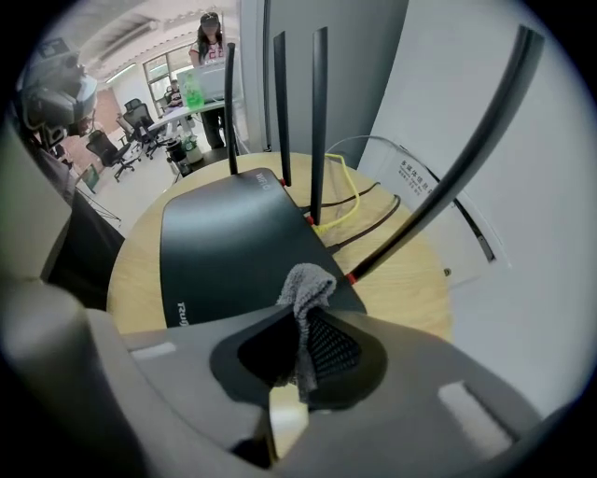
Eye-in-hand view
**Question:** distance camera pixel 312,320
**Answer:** About 9.7 centimeters

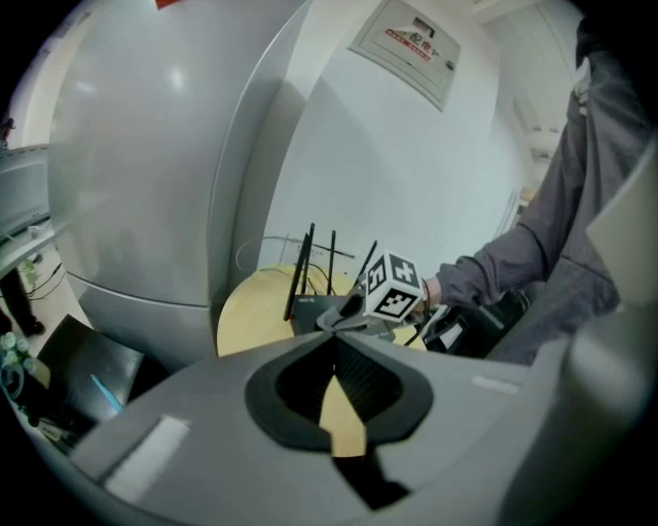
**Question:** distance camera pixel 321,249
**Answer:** About 60.6 centimeters

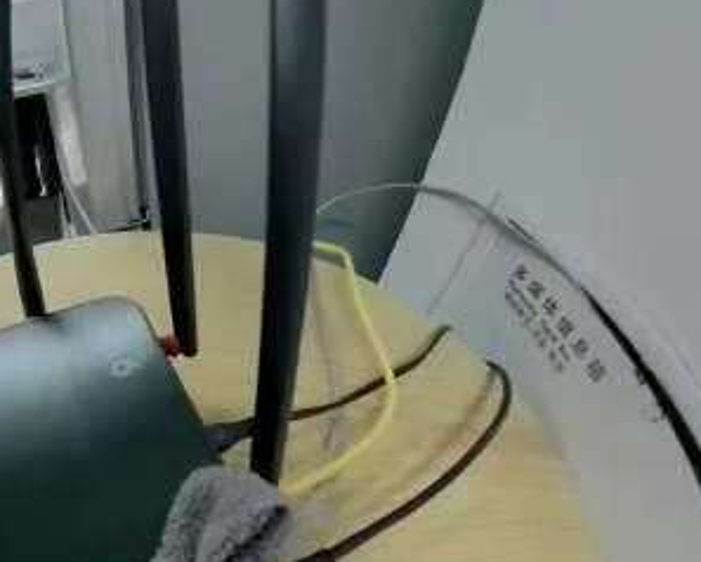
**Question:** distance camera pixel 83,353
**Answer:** About 12.6 centimeters

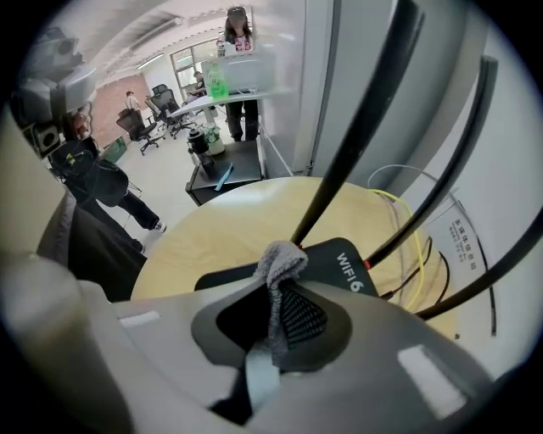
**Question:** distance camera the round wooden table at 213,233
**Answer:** About 18.1 centimeters

